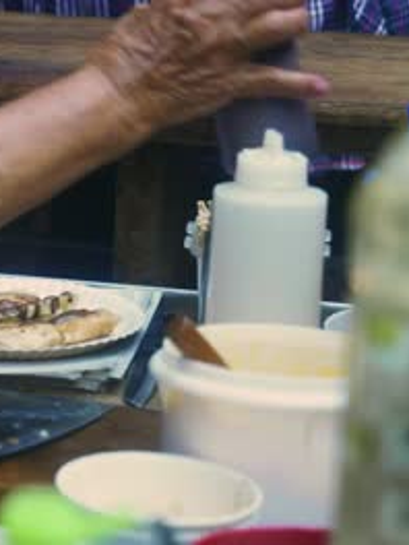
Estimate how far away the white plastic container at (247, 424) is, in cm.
159.1
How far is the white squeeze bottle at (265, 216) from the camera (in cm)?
182.1
